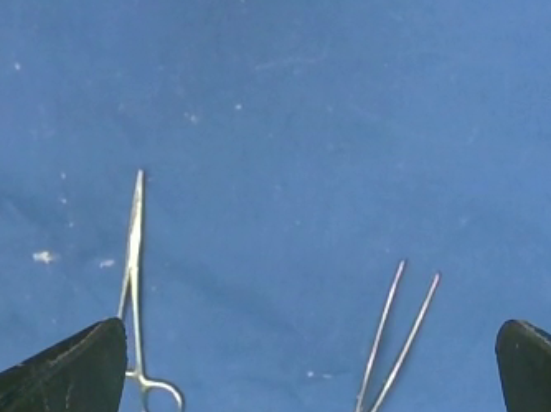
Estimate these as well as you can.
How far should I advance the hand so its fingertips are level with the cloth at (489, 70)? Roughly is fine. 20 cm.
Please say whether the cloth at (489, 70) lies to the right of the robot's hand. Yes.
